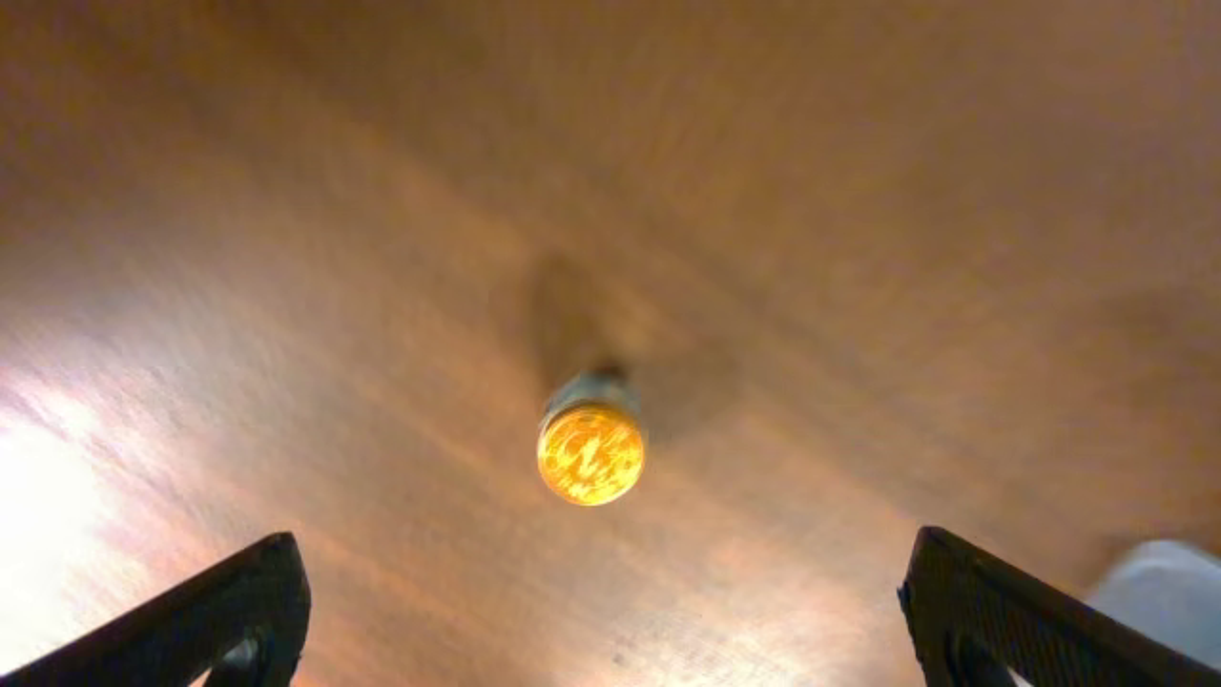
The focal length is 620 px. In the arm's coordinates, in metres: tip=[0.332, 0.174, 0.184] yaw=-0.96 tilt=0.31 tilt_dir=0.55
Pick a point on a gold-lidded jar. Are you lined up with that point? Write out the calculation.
Gold-lidded jar: pixel (592, 436)
Going straight down, the gripper lands at: (603, 355)
Gap right in the image ≈ -0.004 m
Gap up in the image ≈ -0.022 m
Image right, in the arm's axes = (cos(yaw), sin(yaw)) = (cos(-0.96), sin(-0.96)) = (0.574, -0.819)
Image up, in the arm's axes = (-sin(yaw), cos(yaw)) = (0.819, 0.574)
Move = gap right · image right + gap up · image up = -0.004 · (0.574, -0.819) + (-0.022) · (0.819, 0.574) = (-0.020, -0.009) m
Goal = tip + move = (0.332, 0.174) + (-0.020, -0.009) = (0.312, 0.165) m
Length of the move = √((-0.020)² + (-0.009)²) = 0.022 m
Lined up (within 0.02 m)? 0.022 ≥ 0.02, so no
